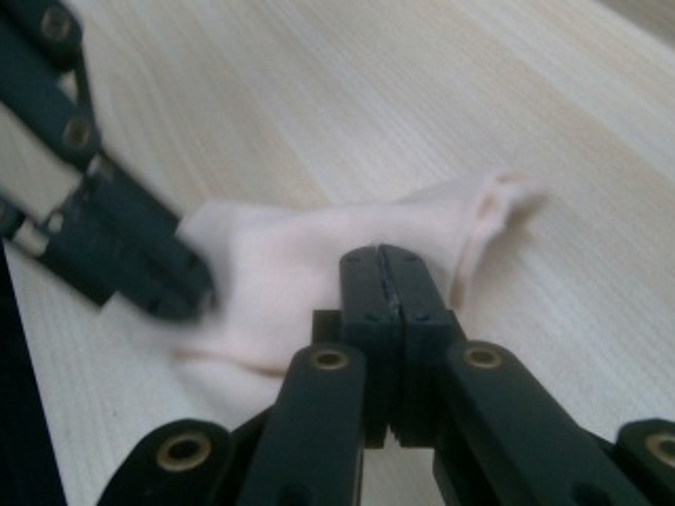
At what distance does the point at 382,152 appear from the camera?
0.151 metres

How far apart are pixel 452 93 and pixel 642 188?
0.064 metres

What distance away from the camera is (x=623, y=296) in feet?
0.390

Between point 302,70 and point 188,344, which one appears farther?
point 302,70

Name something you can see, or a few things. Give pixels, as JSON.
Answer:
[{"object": "cloth", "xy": [332, 258]}]

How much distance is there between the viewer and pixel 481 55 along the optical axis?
0.158 meters

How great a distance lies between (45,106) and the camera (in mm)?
93

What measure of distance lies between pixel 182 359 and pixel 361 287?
7.8 centimetres

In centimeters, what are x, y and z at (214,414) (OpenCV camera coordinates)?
(-3.0, 4.0, 11.3)

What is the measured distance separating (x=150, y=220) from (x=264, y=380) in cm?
4.7

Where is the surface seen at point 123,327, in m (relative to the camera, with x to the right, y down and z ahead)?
(-0.069, 0.024, 0.146)

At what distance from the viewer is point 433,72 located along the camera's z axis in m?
0.160

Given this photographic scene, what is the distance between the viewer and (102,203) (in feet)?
0.318

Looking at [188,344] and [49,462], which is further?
[49,462]

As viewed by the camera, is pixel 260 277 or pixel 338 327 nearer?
pixel 338 327

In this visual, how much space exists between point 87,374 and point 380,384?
10.9 centimetres

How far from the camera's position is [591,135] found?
0.138m

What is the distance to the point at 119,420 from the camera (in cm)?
13.4
